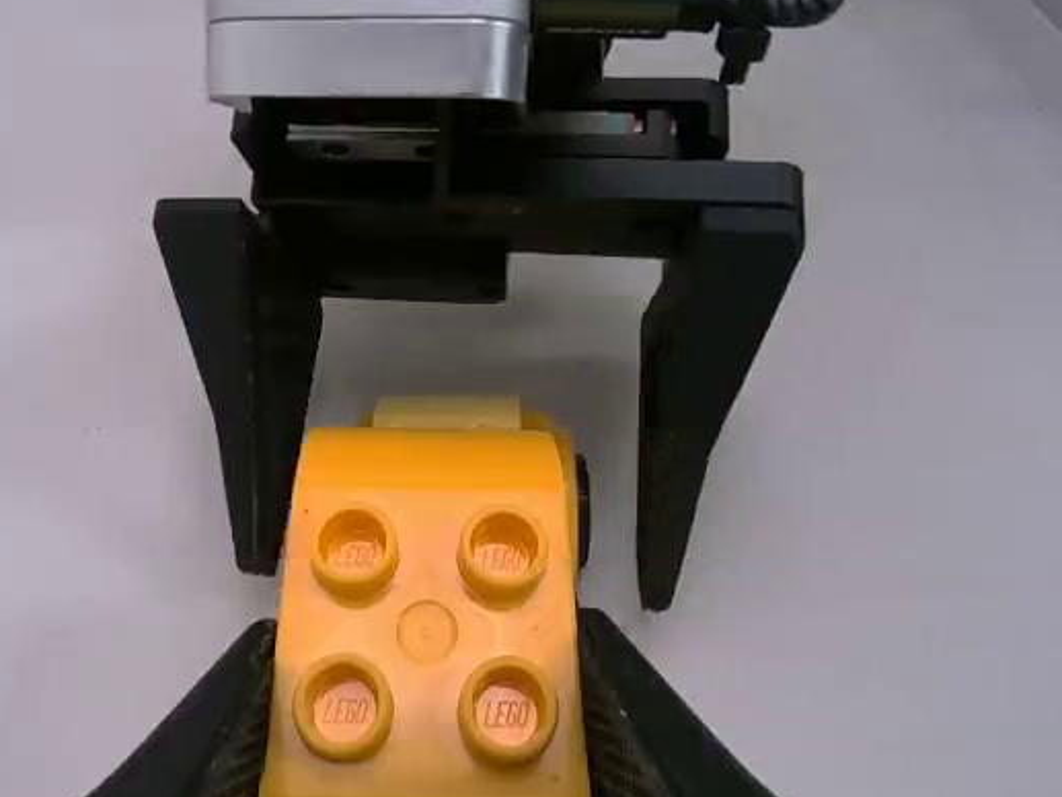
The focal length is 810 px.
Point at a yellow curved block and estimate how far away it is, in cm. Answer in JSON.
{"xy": [428, 730], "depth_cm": 7.9}
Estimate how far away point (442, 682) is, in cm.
8.2
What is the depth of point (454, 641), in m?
0.084
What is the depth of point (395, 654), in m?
0.083
